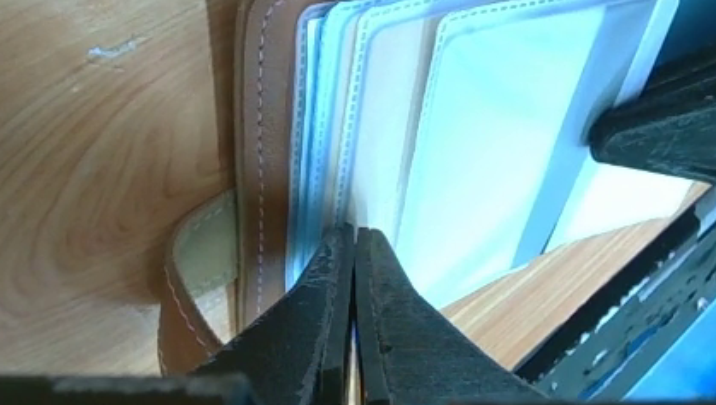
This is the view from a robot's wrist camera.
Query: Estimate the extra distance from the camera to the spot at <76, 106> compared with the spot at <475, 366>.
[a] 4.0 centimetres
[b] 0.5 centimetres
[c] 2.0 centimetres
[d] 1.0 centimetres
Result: c
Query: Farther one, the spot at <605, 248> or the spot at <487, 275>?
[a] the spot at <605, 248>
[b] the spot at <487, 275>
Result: a
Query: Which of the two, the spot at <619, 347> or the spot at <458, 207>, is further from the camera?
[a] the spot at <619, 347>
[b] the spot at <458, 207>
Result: a
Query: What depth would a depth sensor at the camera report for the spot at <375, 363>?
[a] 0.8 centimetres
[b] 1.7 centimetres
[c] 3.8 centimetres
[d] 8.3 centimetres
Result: d
